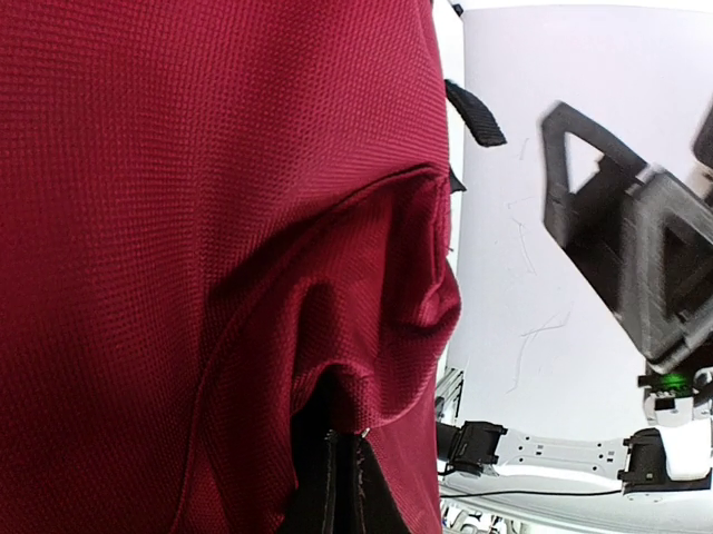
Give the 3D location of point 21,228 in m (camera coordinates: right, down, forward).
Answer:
(-0.054, -0.005, 0.047)

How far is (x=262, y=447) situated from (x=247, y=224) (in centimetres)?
4.8

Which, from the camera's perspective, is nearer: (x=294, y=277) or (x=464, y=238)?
(x=294, y=277)

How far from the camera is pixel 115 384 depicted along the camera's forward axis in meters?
0.063

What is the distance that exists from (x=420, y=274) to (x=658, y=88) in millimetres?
724

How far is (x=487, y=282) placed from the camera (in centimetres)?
68.8

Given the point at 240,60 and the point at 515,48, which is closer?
the point at 240,60

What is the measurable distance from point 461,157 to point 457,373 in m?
0.428

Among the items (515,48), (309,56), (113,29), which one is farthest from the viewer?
(515,48)

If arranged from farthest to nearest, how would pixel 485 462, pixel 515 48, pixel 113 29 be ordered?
pixel 515 48, pixel 485 462, pixel 113 29

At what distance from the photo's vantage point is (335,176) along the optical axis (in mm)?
90

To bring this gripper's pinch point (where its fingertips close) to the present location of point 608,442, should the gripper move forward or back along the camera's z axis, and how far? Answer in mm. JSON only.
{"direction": "forward", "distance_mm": 291}

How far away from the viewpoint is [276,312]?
0.082 metres

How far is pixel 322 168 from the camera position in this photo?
0.086 metres

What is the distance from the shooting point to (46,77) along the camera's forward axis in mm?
44

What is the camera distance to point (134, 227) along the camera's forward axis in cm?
6.3

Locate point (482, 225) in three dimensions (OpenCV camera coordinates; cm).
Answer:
(25.7, -6.6, 68.5)

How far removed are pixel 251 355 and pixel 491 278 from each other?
26.47 inches

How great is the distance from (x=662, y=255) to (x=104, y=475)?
6.68 inches

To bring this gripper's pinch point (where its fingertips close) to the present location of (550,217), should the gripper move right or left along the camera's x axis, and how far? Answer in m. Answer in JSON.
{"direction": "right", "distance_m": 0.102}

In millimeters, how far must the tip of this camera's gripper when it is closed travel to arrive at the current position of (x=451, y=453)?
512

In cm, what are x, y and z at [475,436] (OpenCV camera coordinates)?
(19.4, 26.7, 50.9)

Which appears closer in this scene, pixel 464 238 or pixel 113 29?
pixel 113 29

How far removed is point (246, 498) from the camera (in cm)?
7.1

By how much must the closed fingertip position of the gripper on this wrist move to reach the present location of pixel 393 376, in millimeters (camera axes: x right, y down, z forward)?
(12, -22, 1)

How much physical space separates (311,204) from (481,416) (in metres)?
0.760

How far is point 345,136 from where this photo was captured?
8.7 centimetres
